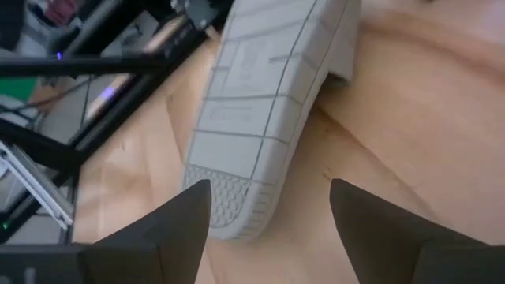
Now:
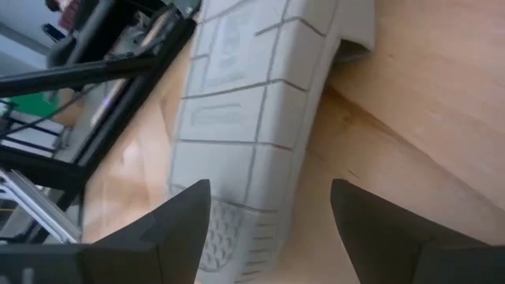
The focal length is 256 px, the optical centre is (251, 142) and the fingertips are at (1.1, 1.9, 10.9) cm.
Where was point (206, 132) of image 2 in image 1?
[223, 126]
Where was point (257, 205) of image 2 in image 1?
[261, 179]
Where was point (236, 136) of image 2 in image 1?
[248, 130]
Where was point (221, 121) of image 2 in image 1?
[235, 119]
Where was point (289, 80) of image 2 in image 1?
[292, 96]
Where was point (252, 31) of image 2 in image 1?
[267, 56]
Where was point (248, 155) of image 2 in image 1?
[258, 145]
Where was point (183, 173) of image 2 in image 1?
[200, 156]
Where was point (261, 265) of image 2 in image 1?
[259, 223]
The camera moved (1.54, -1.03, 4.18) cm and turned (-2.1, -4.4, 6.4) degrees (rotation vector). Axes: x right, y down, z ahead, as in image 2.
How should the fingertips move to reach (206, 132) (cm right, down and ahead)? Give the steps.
Match in image 1: (223, 126)
Lens distortion: small
Without the rotation = (223, 126) rotated by (2.1, 4.4, -6.4) degrees = (241, 119)
Shift in x = 241 − 206 = 35 px
Pixels from centre = 241 − 251 = -10 px
Depth = (focal length × move right − pixels from centre × move ahead) ÷ shift = (256 × 1.54 − (-10) × 4.18) ÷ 35 = (394.24 − (-41.8)) ÷ 35 = 436.04 ÷ 35 = 12.5 cm
Right of the camera = (x − centre x) × depth ÷ focal length = (206 − 251) × 12.5 ÷ 256 = -2.2 cm
Down from the camera = (y − centre y) × depth ÷ focal length = (132 − 142) × 12.5 ÷ 256 = -0.5 cm
Offset = (right, down, depth) − fingertips = (-2.2, -0.5, 12.5) − (1.1, 1.9, 10.9) = (-3.3, -2.4, 1.6) cm
Between the fingers? no
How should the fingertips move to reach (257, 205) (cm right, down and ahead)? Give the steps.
Match in image 1: (261, 179)
Lens distortion: small
Without the rotation = (261, 179) rotated by (2.1, 4.4, -6.4) degrees = (284, 167)
Shift in y = 167 − 205 = -38 px
Pixels from centre = 167 − 142 = 25 px
Depth = (focal length × move down − pixels from centre × move ahead) ÷ shift = (256 × (-1.03) − 25 × 4.18) ÷ (-38) = (-263.68 − 104.5) ÷ (-38) = -368.18 ÷ (-38) = 9.7 cm
Right of the camera = (x − centre x) × depth ÷ focal length = (257 − 251) × 9.7 ÷ 256 = 0.2 cm
Down from the camera = (y − centre y) × depth ÷ focal length = (205 − 142) × 9.7 ÷ 256 = 2.4 cm
Offset = (right, down, depth) − fingertips = (0.2, 2.4, 9.7) − (1.1, 1.9, 10.9) = (-0.9, 0.5, -1.2) cm
Between the fingers? yes
